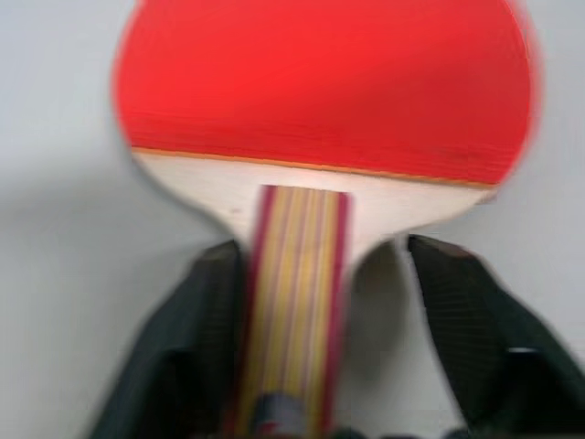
### What depth would a depth sensor at the camera report for the surface at (201, 288)?
0.070 metres.

### Quick check: how far is the surface at (201, 288) from the surface at (363, 183)?
0.057 metres.

### Report the depth value at the surface at (281, 294).
0.087 metres.

### From the camera, how far is the surface at (258, 327)?
0.083 metres.

### Distance from camera to the surface at (335, 333): does it exceed 0.13 metres? Answer yes or no.
No.

### Depth of the surface at (302, 116) from the viewer?
0.110 metres.

### i need the depth for the surface at (363, 183)
0.104 metres.

